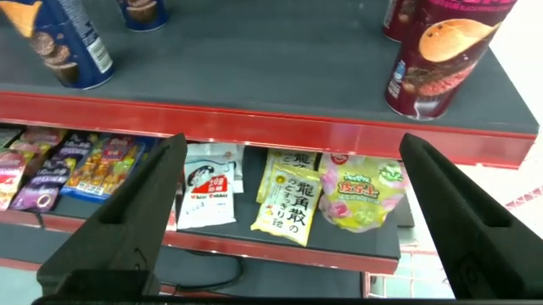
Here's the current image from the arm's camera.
So how much further back is the spot at <404, 218> than the spot at <217, 285>, then?
a) 12cm
b) 23cm
Answer: b
depth of the spot at <291, 97>
a) 30cm
b) 61cm
c) 251cm
d) 124cm
Answer: a
Please tell me the depth of the spot at <389, 285> as seen from the camera.
a) 64cm
b) 103cm
c) 165cm
Answer: b
